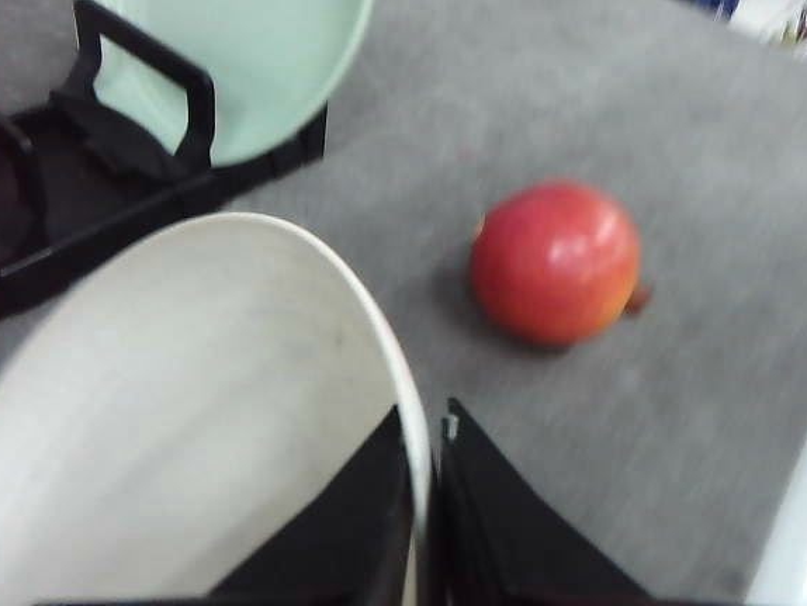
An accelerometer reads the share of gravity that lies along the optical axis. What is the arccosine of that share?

About 43°.

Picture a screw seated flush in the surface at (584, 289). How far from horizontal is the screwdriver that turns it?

About 28°.

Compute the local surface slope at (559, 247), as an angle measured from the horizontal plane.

About 37°.

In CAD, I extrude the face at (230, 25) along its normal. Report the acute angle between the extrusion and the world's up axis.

About 54°.

